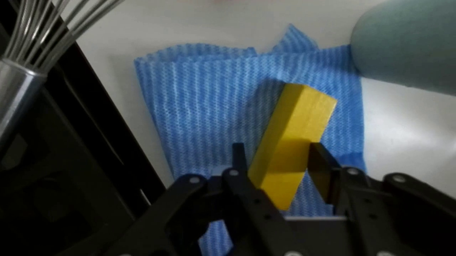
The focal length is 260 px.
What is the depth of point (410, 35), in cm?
13.7
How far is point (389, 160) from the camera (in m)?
0.227
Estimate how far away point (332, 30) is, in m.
0.191
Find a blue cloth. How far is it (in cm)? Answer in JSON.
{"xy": [199, 113], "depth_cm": 16.8}
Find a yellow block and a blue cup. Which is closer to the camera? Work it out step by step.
Yellow block: at (292, 142), depth ~ 16.6 cm
Blue cup: at (409, 46), depth ~ 13.9 cm
Comparison: 13.9 < 16.6
Closer to the camera: blue cup
